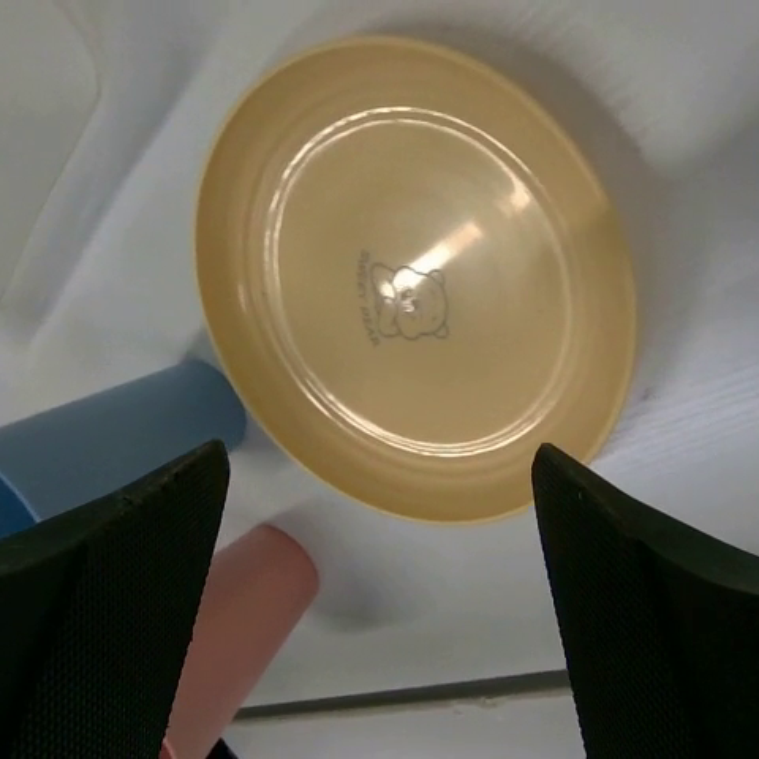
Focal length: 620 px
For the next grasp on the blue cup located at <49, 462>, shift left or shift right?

left

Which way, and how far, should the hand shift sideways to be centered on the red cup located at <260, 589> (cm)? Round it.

left: 7cm

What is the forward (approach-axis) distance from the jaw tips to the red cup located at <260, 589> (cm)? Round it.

approximately 5cm

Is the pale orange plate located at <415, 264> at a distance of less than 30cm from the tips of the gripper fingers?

yes

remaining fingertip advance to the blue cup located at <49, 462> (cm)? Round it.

approximately 6cm

